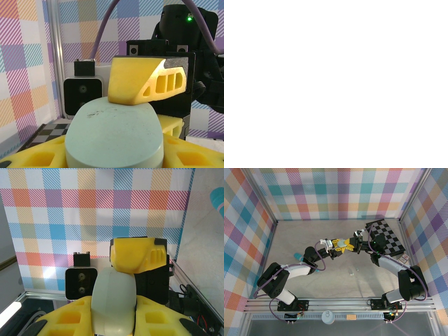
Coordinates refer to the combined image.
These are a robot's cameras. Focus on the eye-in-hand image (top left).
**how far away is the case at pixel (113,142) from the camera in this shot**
The depth is 2.3 in.

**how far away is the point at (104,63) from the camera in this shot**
The depth is 29.0 in.

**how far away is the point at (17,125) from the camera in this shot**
The depth is 24.4 in.

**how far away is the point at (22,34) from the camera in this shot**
The depth is 24.4 in.

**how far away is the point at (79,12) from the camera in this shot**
The depth is 28.2 in.

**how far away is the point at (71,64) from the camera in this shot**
The depth is 31.2 in.

